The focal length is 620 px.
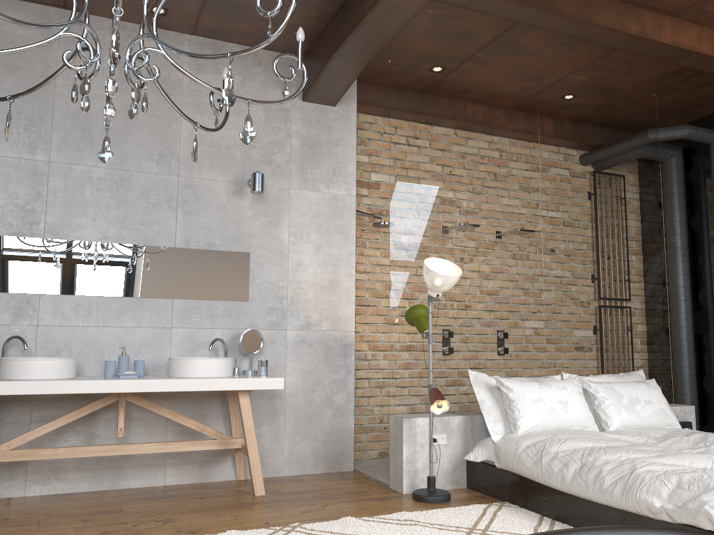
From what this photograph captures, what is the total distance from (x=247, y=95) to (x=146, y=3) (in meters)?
2.68

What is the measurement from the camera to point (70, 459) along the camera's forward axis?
4122 millimetres

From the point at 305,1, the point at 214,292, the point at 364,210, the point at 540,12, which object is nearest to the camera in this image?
the point at 540,12

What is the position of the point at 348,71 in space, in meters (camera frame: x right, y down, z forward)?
(-0.06, -1.49, 4.69)

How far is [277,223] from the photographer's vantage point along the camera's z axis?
4.88m

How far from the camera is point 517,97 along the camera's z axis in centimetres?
519

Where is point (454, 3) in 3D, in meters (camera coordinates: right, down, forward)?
(0.62, -1.67, 3.91)

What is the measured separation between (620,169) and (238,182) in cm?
339

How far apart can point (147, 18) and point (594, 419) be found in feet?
12.3

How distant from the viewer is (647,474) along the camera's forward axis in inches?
120

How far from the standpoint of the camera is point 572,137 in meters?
5.38

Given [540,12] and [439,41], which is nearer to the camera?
[540,12]

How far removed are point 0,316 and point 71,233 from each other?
2.31 feet

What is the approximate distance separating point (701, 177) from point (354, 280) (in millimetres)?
3934

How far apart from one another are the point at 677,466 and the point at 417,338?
1.90m

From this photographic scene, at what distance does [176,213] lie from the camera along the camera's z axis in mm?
4585

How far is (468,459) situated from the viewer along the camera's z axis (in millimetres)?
4176

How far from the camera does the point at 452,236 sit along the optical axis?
15.7 ft

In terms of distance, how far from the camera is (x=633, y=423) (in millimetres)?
4434

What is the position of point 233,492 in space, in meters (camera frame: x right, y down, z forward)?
(-0.83, 1.51, 4.14)

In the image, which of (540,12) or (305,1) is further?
(305,1)

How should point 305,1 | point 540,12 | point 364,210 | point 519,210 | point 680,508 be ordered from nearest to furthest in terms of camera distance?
point 680,508
point 540,12
point 305,1
point 519,210
point 364,210

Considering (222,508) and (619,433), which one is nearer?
(222,508)
